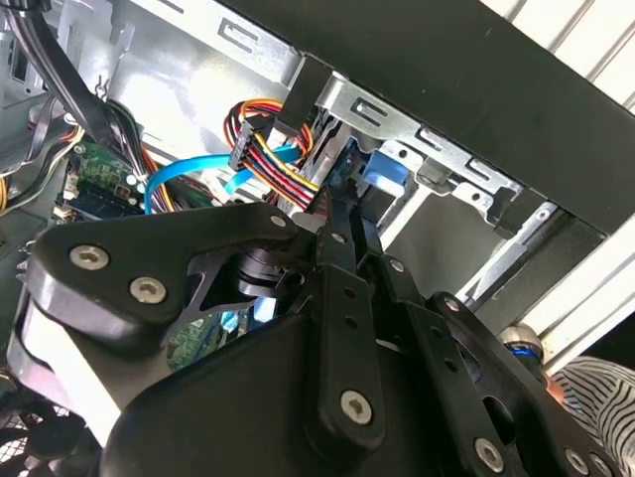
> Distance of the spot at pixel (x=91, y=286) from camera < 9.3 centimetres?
yes
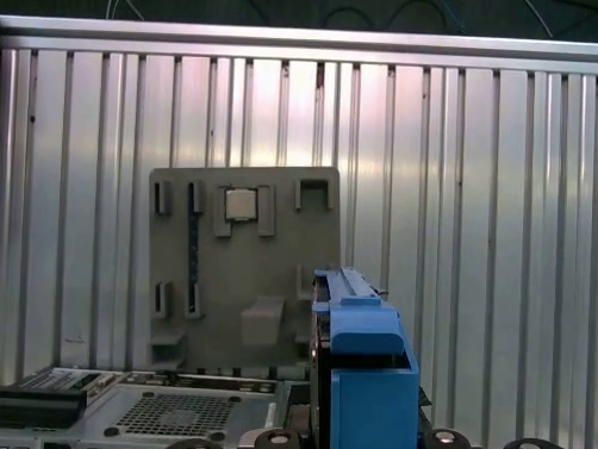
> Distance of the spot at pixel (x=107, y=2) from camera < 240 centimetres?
yes
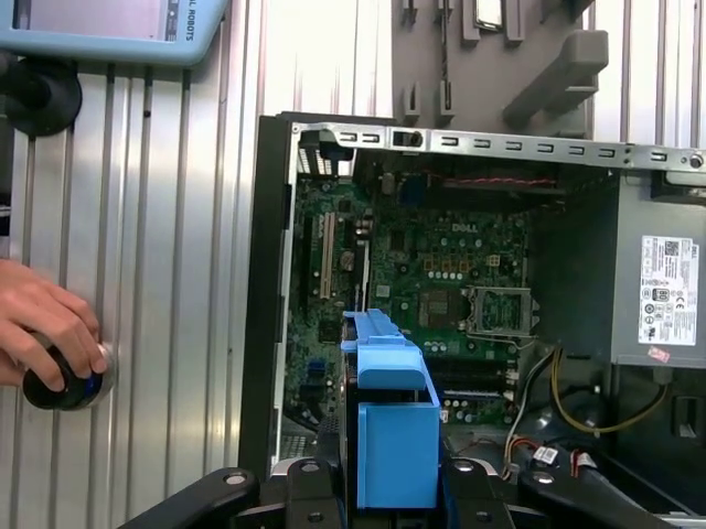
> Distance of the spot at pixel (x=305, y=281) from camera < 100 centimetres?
yes
